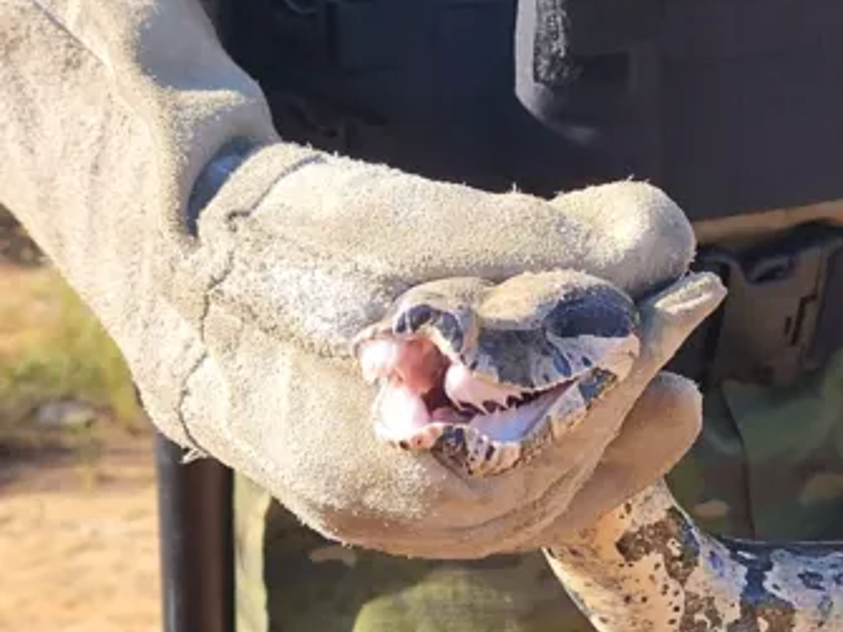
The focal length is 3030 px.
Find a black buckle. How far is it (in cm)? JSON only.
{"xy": [766, 310], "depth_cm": 140.8}
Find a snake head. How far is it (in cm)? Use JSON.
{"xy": [496, 366], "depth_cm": 104.9}
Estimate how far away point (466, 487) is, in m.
1.067
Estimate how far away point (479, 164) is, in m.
1.386
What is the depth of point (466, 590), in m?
1.398
